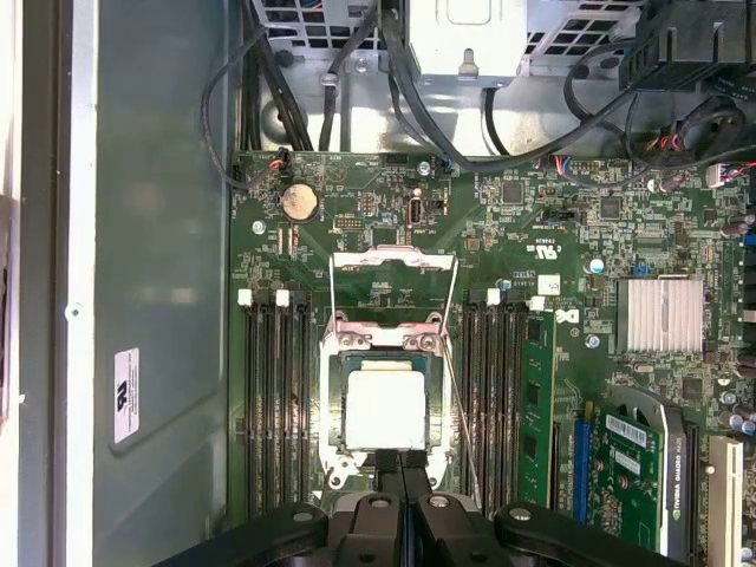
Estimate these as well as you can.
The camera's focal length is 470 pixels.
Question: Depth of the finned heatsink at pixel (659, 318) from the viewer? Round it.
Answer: The camera is 26 centimeters from the finned heatsink at pixel (659, 318).

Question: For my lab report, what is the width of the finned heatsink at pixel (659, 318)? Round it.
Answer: Approximately 5 centimeters.

